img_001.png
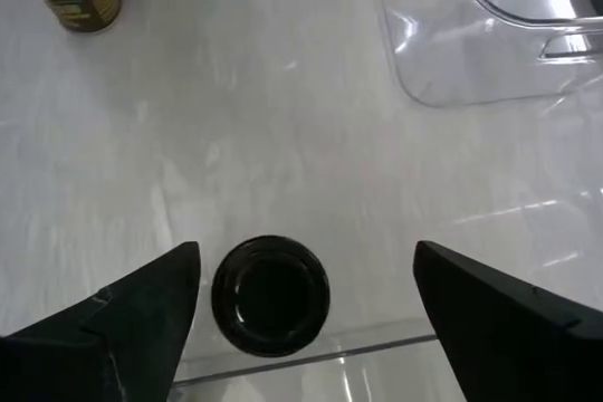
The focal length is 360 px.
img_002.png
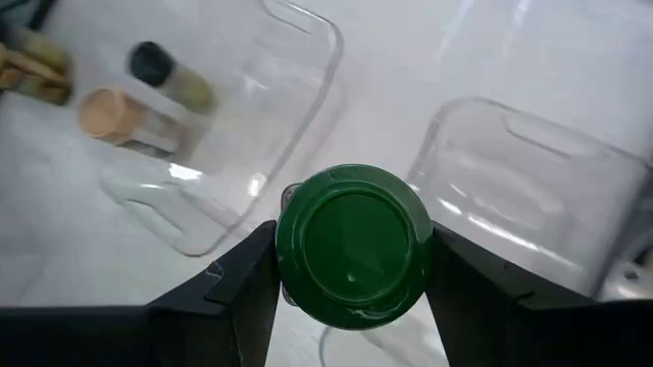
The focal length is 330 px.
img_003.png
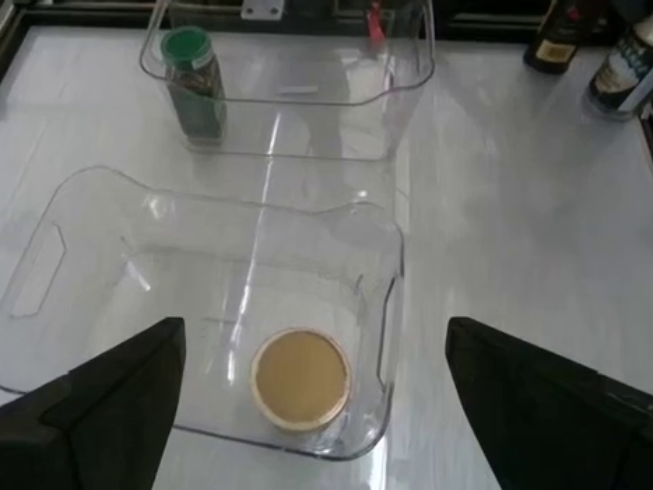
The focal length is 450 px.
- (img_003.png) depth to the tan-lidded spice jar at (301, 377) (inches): 10.2
